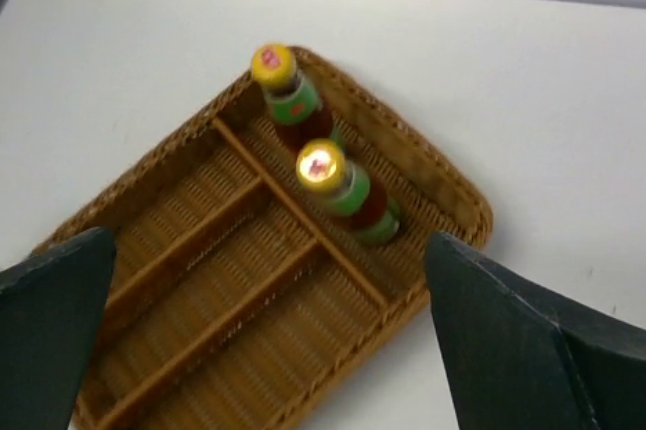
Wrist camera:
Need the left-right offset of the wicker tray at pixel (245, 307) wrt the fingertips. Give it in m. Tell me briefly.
From here, 0.032 meters to the left.
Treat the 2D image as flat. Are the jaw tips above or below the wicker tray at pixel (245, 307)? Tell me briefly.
In the 2D image, the jaw tips are above the wicker tray at pixel (245, 307).
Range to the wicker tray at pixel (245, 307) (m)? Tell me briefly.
Close to 0.480 meters.
